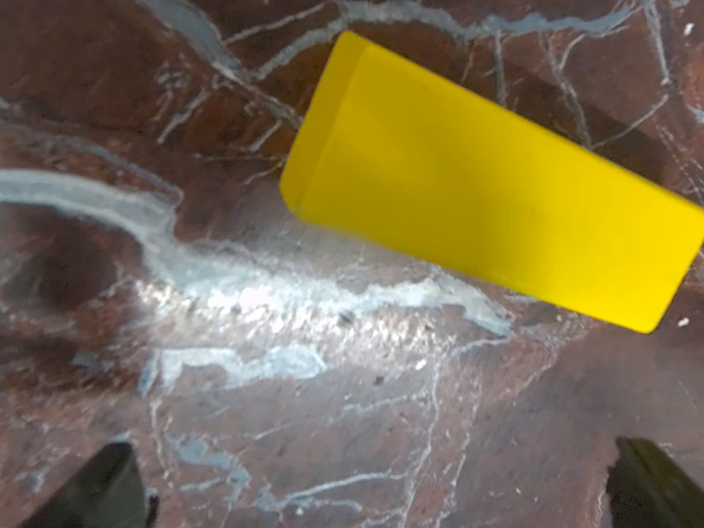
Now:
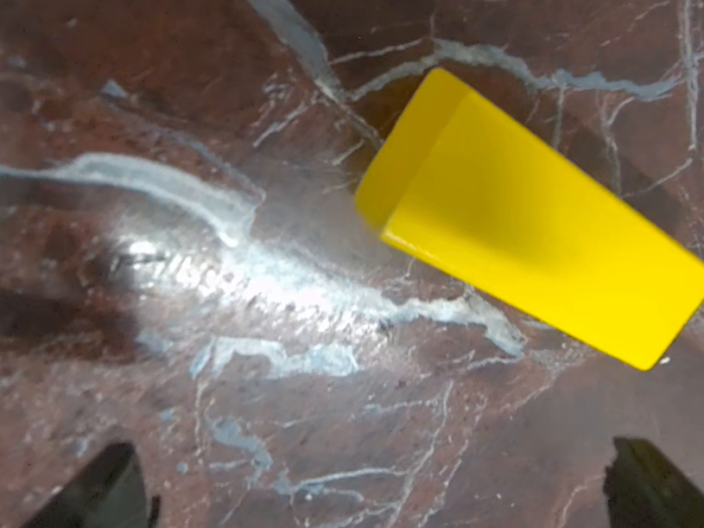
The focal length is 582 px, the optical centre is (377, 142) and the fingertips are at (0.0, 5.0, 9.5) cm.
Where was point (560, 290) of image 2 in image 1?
[537, 259]
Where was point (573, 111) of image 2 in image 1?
[515, 60]
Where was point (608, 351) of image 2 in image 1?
[610, 319]
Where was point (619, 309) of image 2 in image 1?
[611, 272]
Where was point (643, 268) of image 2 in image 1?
[628, 223]
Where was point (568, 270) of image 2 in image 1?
[541, 235]
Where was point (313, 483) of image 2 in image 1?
[302, 496]
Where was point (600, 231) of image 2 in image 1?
[570, 188]
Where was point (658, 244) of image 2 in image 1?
[642, 194]
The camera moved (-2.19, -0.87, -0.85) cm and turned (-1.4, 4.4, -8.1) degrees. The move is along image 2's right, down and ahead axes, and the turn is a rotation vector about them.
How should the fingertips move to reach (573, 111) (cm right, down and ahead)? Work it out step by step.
In image 1: (515, 60)
Lens distortion: small
Corrected for the turn = (515, 60) rotated by (1.4, -4.4, 8.1) degrees = (480, 64)
Shift in x = 480 − 573 = -93 px
Pixels from centre = 480 − 377 = 103 px
Depth = (focal length × move right − pixels from centre × move ahead) ÷ shift = (582 × (-2.19) − 103 × (-0.85)) ÷ (-93) = (-1274.58 − (-87.55)) ÷ (-93) = -1187.03 ÷ (-93) = 12.8 cm
Right of the camera = (x − centre x) × depth ÷ focal length = (573 − 377) × 12.8 ÷ 582 = 4.3 cm
Down from the camera = (y − centre y) × depth ÷ focal length = (111 − 142) × 12.8 ÷ 582 = -0.7 cm
From the fingertips = (right, down, depth) − fingertips = (4.3, -0.7, 12.8) − (0.0, 5.0, 9.5) = (4.3, -5.7, 3.3) cm
Between the fingers? no
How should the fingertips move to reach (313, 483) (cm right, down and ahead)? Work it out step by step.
In image 1: (302, 496)
Lens distortion: small
Corrected for the turn = (302, 496) rotated by (1.4, -4.4, 8.1) degrees = (209, 465)
Shift in x = 209 − 313 = -104 px
Pixels from centre = 209 − 377 = -168 px
Depth = (focal length × move right − pixels from centre × move ahead) ÷ shift = (582 × (-2.19) − (-168) × (-0.85)) ÷ (-104) = (-1274.58 − 142.8) ÷ (-104) = -1417.38 ÷ (-104) = 13.6 cm
Right of the camera ≈ -1.5 cm
Down from the camera ≈ 7.5 cm
From the fingertips = (right, down, depth) − fingertips = (-1.5, 7.5, 13.6) − (0.0, 5.0, 9.5) = (-1.5, 2.5, 4.1) cm
Between the fingers? no
